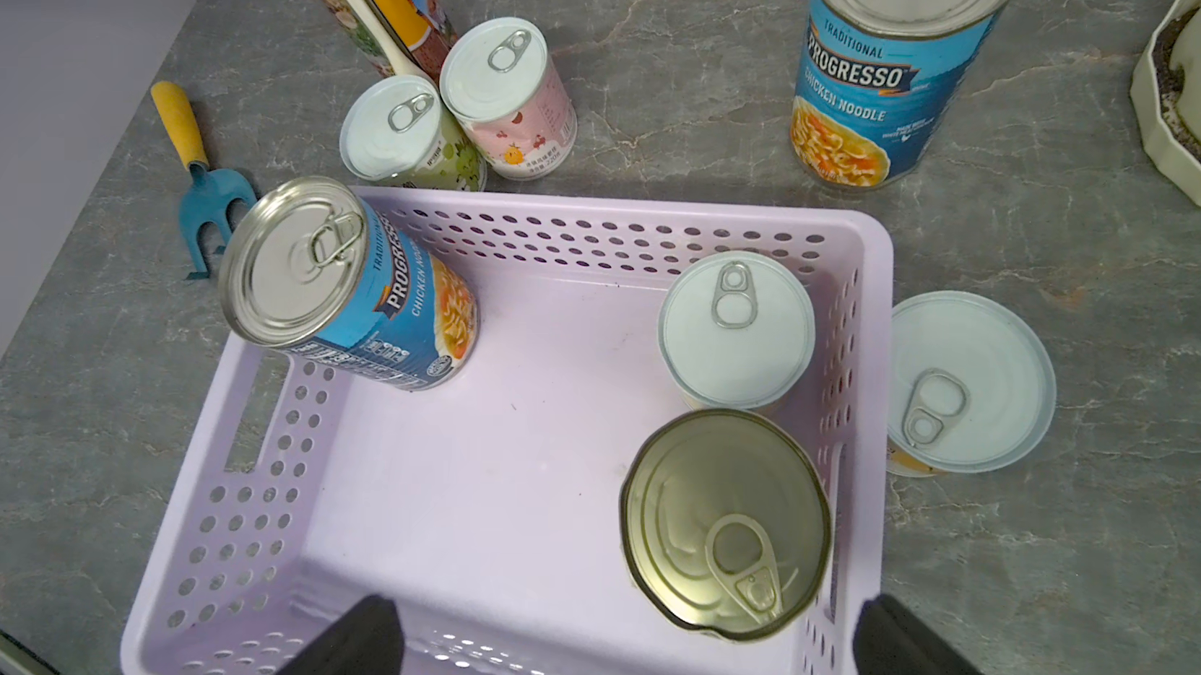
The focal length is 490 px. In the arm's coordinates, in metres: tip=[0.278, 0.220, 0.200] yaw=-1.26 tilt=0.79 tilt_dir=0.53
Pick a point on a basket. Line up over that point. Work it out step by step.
Basket: at (443, 499)
Going straight down, the gripper lands at: (672, 578)
Offset right in the image: about -0.157 m
Offset up in the image: about 0.027 m
Image right, in the arm's axes = (cos(yaw), sin(yaw)) = (cos(-1.26), sin(-1.26)) = (0.306, -0.952)
Image up, in the arm's axes = (-sin(yaw), cos(yaw)) = (0.952, 0.306)
Move = offset right * image right + offset up * image up = -0.157 * (0.306, -0.952) + 0.027 * (0.952, 0.306) = (-0.022, 0.158) m
New position = tip + move = (0.278, 0.220) + (-0.022, 0.158) = (0.256, 0.378) m
Distance to move = sqrt((-0.022)^2 + 0.158^2) = 0.160 m
Lined up to begin with (within 0.02 m)? 0.160 >= 0.02, so no
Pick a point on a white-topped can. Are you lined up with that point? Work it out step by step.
White-topped can: at (505, 96)
Going straight down, the gripper lands at: (672, 578)
Offset right in the image: about -0.104 m
Offset up in the image: about 0.253 m
Image right, in the arm's axes = (cos(yaw), sin(yaw)) = (cos(-1.26), sin(-1.26)) = (0.306, -0.952)
Image up, in the arm's axes = (-sin(yaw), cos(yaw)) = (0.952, 0.306)
Move = offset right * image right + offset up * image up = -0.104 * (0.306, -0.952) + 0.253 * (0.952, 0.306) = (0.209, 0.176) m
New position = tip + move = (0.278, 0.220) + (0.209, 0.176) = (0.487, 0.396) m
Distance to move = sqrt(0.209^2 + 0.176^2) = 0.273 m
Lined up (within 0.02 m)? 0.273 >= 0.02, so no
